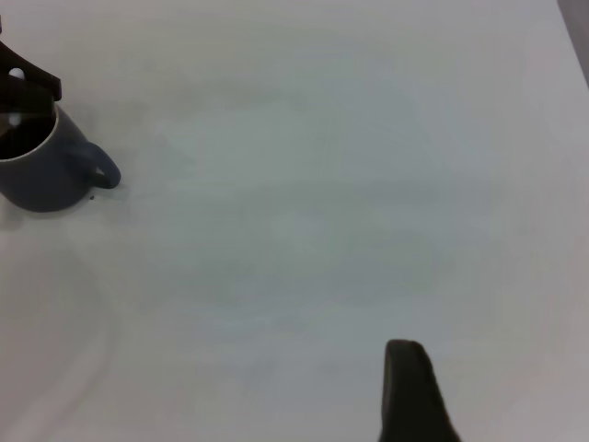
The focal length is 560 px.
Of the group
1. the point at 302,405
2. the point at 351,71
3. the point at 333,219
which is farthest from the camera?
the point at 351,71

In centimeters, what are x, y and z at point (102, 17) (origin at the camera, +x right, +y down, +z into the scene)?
(-21.7, -24.2, 65.7)

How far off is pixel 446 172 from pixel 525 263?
112 millimetres

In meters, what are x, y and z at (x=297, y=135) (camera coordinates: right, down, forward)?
(0.008, -0.092, 0.570)

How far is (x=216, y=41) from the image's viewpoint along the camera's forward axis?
2.080 feet

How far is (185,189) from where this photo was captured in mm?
546

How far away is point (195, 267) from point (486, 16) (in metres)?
0.43

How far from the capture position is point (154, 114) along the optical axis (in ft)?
1.93

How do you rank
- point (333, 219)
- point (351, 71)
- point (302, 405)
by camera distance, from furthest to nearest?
point (351, 71), point (333, 219), point (302, 405)

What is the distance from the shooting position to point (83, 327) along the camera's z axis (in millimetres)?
485

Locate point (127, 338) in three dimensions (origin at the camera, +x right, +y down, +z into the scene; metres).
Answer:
(-0.138, 0.096, 0.479)

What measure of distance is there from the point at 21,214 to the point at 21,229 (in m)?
0.02

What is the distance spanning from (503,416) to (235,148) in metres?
0.34

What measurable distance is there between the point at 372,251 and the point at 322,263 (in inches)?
1.84

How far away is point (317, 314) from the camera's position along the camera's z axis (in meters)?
0.48

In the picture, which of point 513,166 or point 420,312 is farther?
point 513,166

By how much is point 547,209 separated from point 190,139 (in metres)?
0.35

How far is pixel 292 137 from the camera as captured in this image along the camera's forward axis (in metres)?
0.57

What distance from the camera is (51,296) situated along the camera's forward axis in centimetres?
50.0

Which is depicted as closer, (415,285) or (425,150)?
(415,285)

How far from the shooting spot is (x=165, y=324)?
1.585 feet

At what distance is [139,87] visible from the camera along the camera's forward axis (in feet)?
1.99

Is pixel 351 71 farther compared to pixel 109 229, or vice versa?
pixel 351 71
